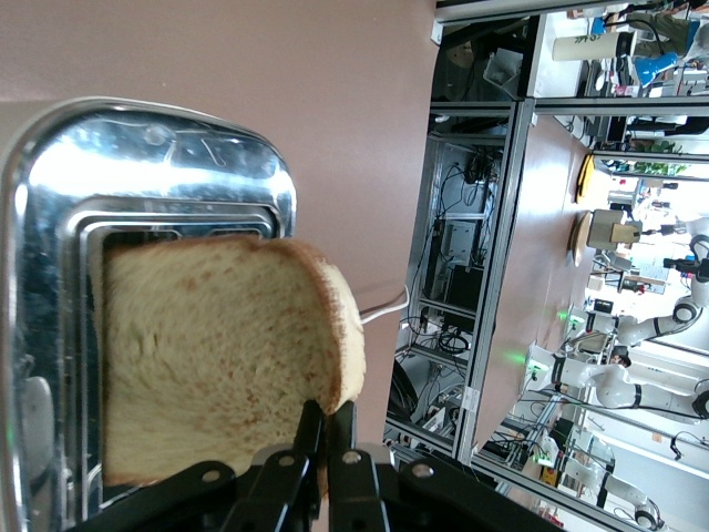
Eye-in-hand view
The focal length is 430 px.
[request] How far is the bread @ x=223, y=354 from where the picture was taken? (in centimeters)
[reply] About 17.0 centimetres
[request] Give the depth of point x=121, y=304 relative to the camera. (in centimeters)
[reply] About 18.2 centimetres
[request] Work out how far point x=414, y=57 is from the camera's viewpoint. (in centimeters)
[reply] About 65.3 centimetres
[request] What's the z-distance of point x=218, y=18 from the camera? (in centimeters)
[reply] About 38.2 centimetres
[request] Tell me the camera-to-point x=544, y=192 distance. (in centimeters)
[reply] About 151.4 centimetres
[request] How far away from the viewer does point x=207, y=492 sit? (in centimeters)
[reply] About 10.3 centimetres
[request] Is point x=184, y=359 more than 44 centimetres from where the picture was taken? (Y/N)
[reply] N
